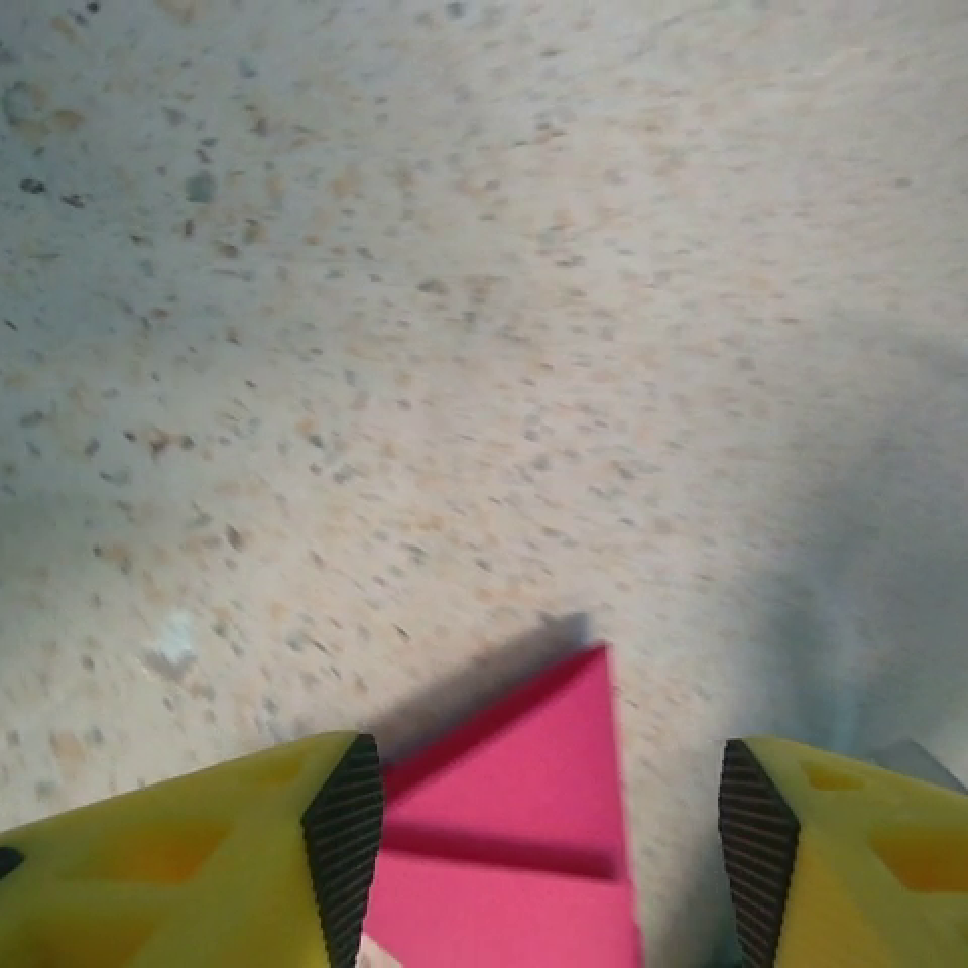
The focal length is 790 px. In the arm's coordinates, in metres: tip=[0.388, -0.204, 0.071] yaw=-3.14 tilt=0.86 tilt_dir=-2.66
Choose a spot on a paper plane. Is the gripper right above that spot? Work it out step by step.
Paper plane: at (503, 868)
Going straight down, the gripper lands at: (296, 648)
Gap right in the image ≈ 0.042 m
Gap up in the image ≈ -0.057 m
Image right, in the arm's axes = (cos(yaw), sin(yaw)) = (cos(-3.14), sin(-3.14)) = (-1.000, -0.002)
Image up, in the arm's axes = (-sin(yaw), cos(yaw)) = (0.002, -1.000)
Move = gap right × image right + gap up × image up = 0.042 × (-1.000, -0.002) + (-0.057) × (0.002, -1.000) = (-0.042, 0.057) m
New position = tip + move = (0.388, -0.204) + (-0.042, 0.057) = (0.346, -0.147) m
Distance to move = √((-0.042)² + 0.057²) = 0.071 m
Lined up (within 0.02 m)? 0.071 ≥ 0.02, so no
